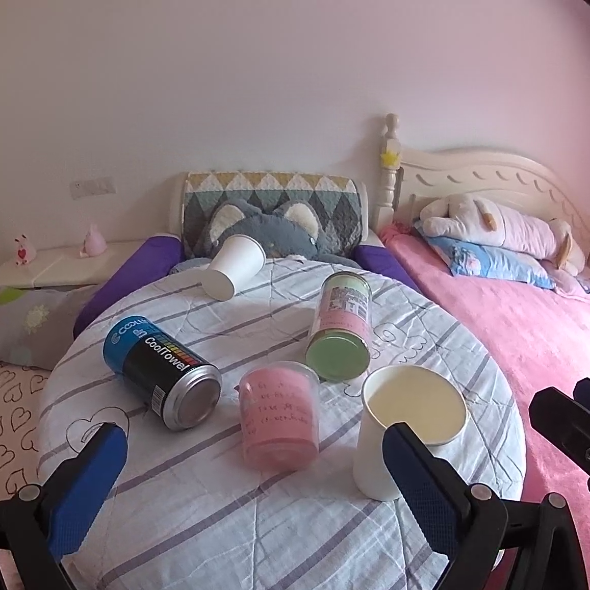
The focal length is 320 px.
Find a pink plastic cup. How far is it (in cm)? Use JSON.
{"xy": [278, 394], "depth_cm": 22.8}
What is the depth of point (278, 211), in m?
0.997
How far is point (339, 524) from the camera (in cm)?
18.8
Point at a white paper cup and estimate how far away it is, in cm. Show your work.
Position in the image: (240, 256)
Edge pixels: (216, 255), (249, 280)
Size in pixels = √((249 − 216)² + (280 − 255)²) = 41 px
Actual size ≈ 5.9 cm
Distance from the camera = focal length × actual size / size in pixels = 320 × 5.9 / 41 = 46.0 cm
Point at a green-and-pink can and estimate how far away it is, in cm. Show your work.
Position in the image: (337, 353)
Edge pixels: (312, 325), (370, 327)
Size in pixels = √((370 − 312)² + (327 − 325)²) = 58 px
Actual size ≈ 5.8 cm
Distance from the camera = focal length × actual size / size in pixels = 320 × 5.8 / 58 = 32.0 cm
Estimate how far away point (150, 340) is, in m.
0.267
